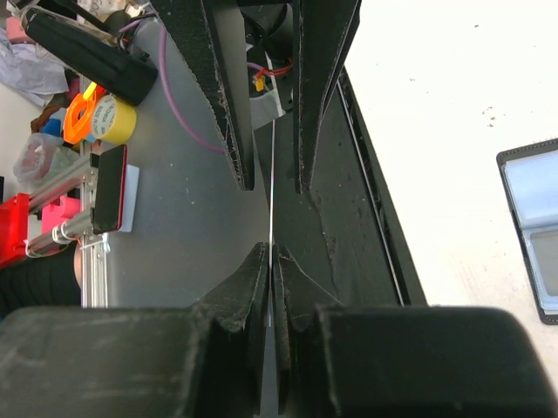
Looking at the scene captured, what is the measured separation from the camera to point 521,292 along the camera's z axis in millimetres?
302

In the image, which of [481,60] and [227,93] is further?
[481,60]

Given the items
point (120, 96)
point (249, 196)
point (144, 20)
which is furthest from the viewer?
point (144, 20)

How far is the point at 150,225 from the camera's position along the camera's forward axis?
593 mm

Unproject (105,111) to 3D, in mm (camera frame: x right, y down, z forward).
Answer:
(-335, -188, 662)

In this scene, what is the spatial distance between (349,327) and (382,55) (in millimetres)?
448

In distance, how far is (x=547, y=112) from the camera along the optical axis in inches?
12.40

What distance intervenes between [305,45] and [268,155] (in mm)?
381

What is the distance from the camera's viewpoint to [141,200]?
0.618 m

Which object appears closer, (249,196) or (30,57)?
(249,196)

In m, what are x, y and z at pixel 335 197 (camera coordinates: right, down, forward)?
(0.070, -0.013, 0.416)

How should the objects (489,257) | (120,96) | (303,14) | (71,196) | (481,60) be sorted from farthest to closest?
(71,196), (120,96), (481,60), (489,257), (303,14)

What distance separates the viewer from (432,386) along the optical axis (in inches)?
1.15

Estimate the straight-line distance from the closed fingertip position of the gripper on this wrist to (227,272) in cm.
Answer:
35.0

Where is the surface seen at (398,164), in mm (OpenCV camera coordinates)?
(135, -49, 382)

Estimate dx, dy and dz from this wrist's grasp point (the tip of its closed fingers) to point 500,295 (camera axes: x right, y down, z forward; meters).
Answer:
(0.206, 0.062, 0.161)

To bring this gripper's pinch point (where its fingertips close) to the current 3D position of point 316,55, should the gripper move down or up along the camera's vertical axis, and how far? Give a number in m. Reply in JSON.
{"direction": "up", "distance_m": 0.064}

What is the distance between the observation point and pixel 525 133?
32.2 cm

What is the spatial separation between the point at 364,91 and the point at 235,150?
0.341m

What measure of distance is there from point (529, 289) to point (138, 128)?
0.652 metres

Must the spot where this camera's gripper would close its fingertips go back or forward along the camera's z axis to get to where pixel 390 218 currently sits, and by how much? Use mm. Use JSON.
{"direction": "forward", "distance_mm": 228}

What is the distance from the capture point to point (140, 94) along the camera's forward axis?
2.165 ft

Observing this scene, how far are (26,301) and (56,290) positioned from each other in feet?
0.304

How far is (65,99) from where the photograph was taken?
7.799ft

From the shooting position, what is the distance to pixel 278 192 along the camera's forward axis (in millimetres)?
459

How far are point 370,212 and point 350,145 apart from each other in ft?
0.284

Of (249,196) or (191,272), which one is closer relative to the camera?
(249,196)
